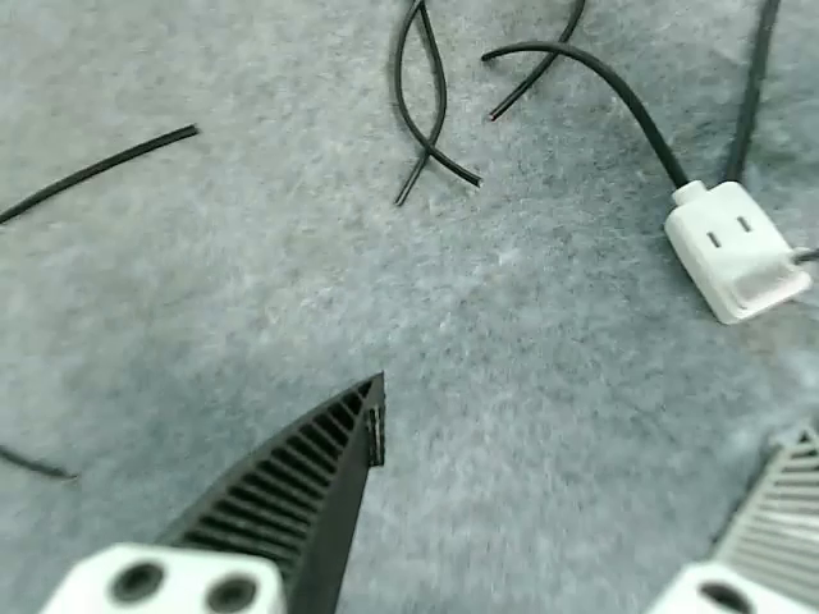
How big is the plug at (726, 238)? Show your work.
Real size ≈ 5.6 cm
Edges: (690, 183), (771, 308)
Size in the image = √((771 - 690)² + (308 - 183)²) = 149 px
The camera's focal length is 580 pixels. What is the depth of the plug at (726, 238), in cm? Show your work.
Distance = focal length × real size / size in the image = 580 × 5.6 / 149 = 21.8 cm
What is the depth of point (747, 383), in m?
0.219
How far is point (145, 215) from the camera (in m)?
0.306
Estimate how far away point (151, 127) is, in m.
0.320
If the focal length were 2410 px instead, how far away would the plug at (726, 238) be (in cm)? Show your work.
Distance = focal length × real size / size in the image = 2410 × 5.6 / 149 = 90.6 cm
